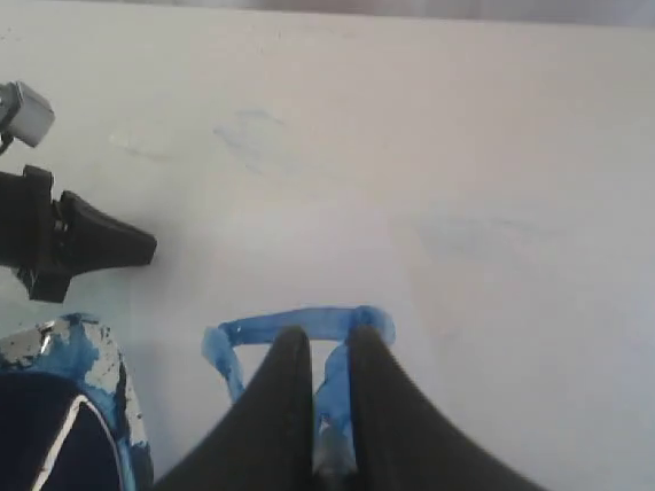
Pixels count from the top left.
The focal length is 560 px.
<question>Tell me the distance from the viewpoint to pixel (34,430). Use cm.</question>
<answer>38.2 centimeters or so.</answer>
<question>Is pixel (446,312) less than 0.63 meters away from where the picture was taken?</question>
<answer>yes</answer>
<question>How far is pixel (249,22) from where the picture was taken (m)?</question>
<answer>That's 0.647 meters.</answer>
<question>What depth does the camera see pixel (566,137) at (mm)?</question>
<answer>510 millimeters or so.</answer>
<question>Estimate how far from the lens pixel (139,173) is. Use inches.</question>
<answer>Roughly 20.5 inches.</answer>
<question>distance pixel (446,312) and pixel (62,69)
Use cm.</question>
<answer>I'd say 49.5 centimeters.</answer>
